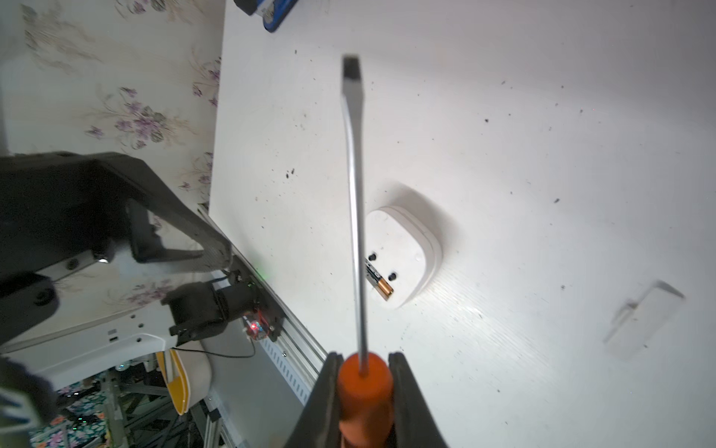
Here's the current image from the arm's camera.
### farther from camera: the spot at pixel column 220, row 171 than the spot at pixel column 261, row 86?
yes

### distance from camera to the spot at pixel column 512, row 127? (Unit: centimeters)
21.6cm

### how far away is the spot at pixel column 261, row 86 from the spot at pixel column 472, row 84
(Unit: centimeters)
36.0cm

### Check whether the distance from the camera to the spot at pixel column 148, row 295 is below 160cm.
yes

### which of the spot at pixel column 312, row 258 and the spot at pixel column 472, row 84 does the camera see from farther away
the spot at pixel column 312, row 258

### Depth reading at the spot at pixel column 644, row 224? (Unit: centimeters)
17.3cm

